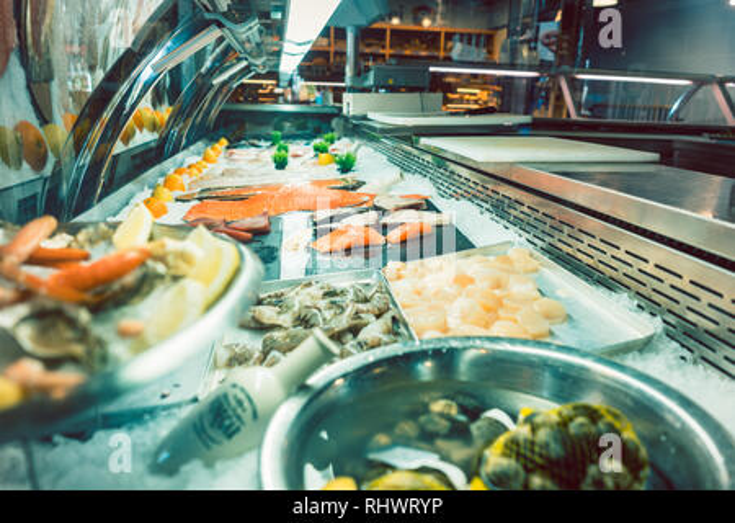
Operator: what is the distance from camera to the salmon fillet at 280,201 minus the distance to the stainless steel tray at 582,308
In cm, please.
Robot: Around 58.7 cm deeper.
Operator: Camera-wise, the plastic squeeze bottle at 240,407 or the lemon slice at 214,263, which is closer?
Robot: The lemon slice.
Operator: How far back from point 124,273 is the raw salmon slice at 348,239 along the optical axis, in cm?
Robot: I'd say 57.9 cm.
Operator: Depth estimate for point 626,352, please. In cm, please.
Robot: Roughly 62.4 cm.
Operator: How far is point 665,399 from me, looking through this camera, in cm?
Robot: Somewhere near 46.3 cm.
